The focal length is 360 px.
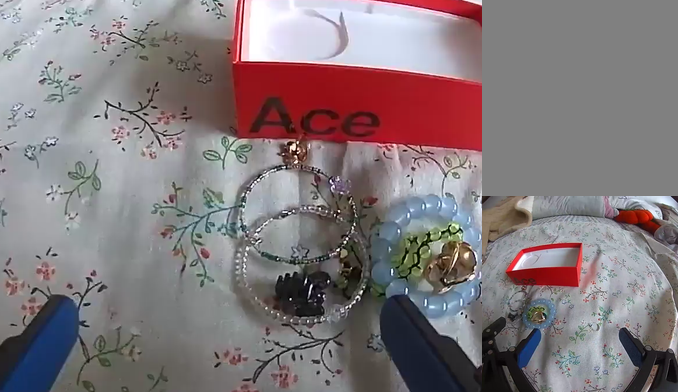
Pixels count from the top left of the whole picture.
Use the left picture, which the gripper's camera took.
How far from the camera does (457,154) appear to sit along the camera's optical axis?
197mm

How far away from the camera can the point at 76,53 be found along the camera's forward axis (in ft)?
0.789

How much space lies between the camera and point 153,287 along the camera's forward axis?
164 millimetres

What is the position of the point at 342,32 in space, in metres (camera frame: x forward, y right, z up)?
(0.201, 0.064, 0.101)

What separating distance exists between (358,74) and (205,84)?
0.344ft

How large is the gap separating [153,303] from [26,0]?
1.124 feet

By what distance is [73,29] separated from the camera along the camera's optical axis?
25.4cm

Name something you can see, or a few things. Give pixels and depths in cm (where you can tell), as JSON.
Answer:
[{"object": "pale blue bead bracelet", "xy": [431, 297]}, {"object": "open red box", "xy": [370, 111], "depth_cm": 17.8}, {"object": "green bead ring", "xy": [414, 257]}]

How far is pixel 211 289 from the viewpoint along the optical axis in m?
0.164

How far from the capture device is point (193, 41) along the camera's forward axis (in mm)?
240

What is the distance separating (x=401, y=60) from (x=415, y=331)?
0.549 ft

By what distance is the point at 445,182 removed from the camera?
186mm

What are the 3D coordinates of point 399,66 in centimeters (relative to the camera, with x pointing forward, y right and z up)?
(18.6, 9.3, 7.5)

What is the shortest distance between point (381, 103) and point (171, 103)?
0.124 meters

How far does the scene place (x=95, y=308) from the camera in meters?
0.157

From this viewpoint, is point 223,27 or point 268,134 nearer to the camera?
point 268,134

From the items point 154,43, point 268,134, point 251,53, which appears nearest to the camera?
point 251,53
